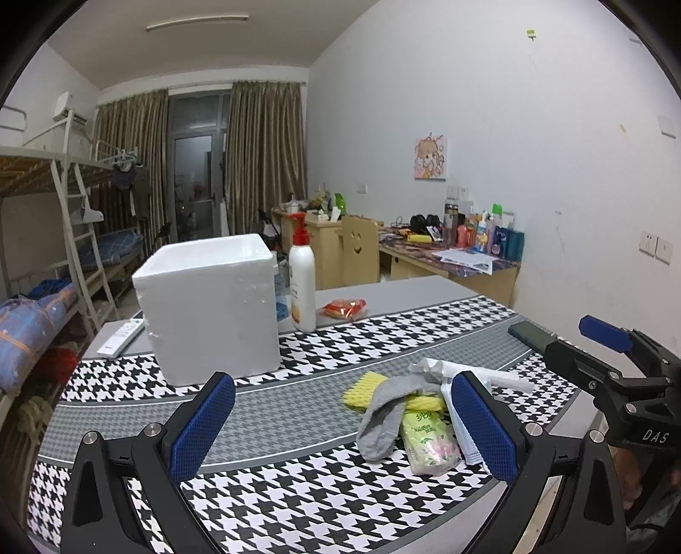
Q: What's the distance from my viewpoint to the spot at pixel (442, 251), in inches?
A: 43.5 inches
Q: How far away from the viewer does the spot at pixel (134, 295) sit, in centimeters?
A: 237.1 centimeters
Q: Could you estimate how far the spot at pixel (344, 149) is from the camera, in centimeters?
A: 251.0 centimeters
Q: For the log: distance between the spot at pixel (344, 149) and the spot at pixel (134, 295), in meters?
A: 2.924 meters
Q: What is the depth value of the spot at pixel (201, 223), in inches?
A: 134.7 inches
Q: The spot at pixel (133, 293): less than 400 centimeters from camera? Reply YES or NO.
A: YES
